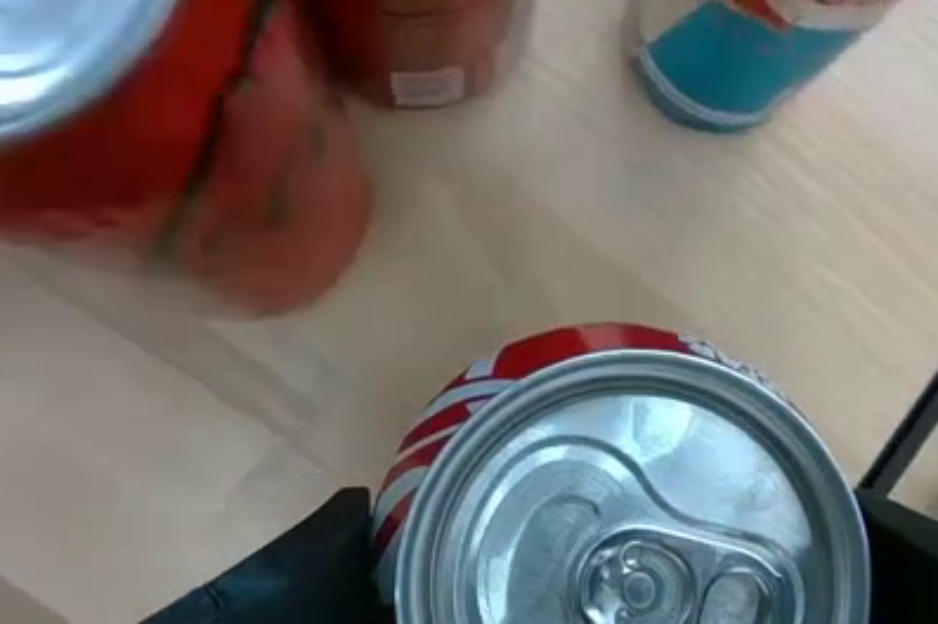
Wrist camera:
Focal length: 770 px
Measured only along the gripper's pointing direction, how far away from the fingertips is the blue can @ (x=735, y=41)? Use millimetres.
88 mm
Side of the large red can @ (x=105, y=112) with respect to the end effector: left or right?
left
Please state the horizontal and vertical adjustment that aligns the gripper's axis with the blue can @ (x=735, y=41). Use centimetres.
2.8 cm to the right; 7.0 cm up
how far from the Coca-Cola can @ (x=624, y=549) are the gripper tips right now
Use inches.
0.9 in
